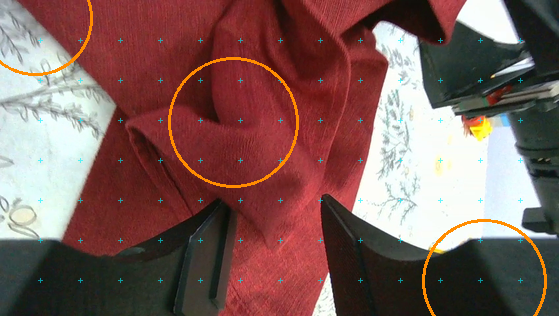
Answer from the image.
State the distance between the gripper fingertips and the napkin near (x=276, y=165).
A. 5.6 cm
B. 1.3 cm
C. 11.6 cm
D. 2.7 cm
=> D. 2.7 cm
